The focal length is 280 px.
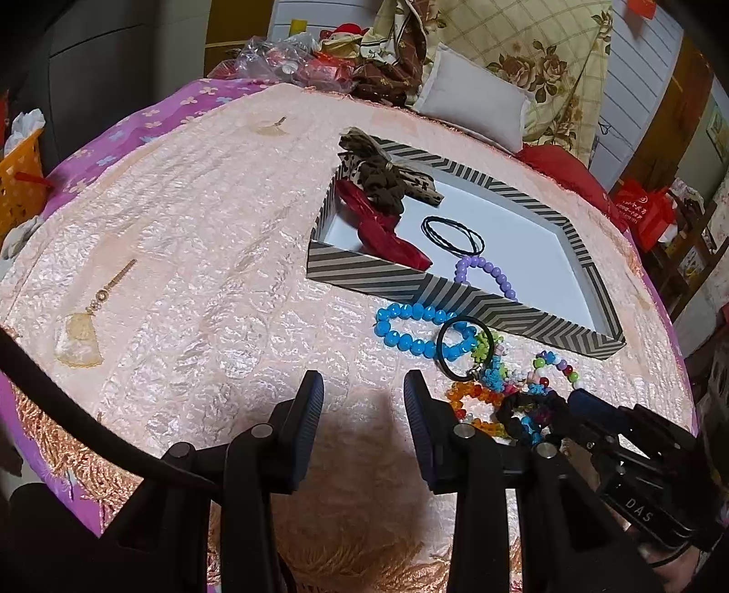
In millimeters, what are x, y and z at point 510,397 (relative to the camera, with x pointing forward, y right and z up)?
(161, 96, -60)

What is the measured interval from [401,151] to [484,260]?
0.18 meters

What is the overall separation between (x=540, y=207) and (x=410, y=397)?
0.38 meters

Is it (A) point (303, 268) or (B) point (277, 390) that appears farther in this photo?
(A) point (303, 268)

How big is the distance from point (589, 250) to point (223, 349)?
0.58m

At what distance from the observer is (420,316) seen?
199 mm

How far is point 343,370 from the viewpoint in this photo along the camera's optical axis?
165 mm

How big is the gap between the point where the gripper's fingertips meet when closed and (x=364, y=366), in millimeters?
40

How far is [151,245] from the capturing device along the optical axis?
0.600 feet

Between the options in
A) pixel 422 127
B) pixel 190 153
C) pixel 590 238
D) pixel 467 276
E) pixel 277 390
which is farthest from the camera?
pixel 422 127

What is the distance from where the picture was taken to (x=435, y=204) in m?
0.30

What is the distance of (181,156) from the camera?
0.888 feet

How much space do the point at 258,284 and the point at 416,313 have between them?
11.4 centimetres

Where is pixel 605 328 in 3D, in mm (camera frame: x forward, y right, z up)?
(236, 280, -26)

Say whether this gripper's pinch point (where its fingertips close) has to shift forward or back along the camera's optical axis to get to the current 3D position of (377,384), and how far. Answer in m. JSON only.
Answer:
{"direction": "forward", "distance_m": 0.034}

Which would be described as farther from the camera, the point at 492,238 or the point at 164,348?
the point at 492,238

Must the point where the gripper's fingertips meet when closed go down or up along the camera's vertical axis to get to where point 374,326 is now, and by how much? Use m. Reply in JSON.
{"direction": "up", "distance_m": 0.021}

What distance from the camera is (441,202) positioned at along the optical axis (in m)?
0.31

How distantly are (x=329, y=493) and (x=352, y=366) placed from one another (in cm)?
7.7

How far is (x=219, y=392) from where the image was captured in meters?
0.14

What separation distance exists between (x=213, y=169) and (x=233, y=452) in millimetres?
312

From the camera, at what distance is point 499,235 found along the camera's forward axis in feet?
0.99

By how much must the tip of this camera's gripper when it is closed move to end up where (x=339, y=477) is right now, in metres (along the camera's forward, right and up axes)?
(-0.003, -0.013, -0.055)

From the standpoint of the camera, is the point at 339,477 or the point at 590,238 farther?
the point at 590,238

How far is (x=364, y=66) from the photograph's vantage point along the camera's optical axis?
2.211 feet

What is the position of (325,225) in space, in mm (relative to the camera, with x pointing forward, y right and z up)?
(213, -31, 64)

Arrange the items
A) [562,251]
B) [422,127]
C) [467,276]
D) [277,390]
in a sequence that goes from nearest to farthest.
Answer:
[277,390], [467,276], [562,251], [422,127]
